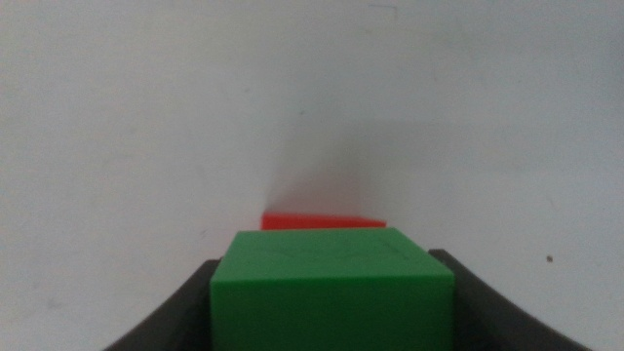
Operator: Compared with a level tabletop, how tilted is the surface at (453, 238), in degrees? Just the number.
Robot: 0
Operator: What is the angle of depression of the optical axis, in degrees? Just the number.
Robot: 85
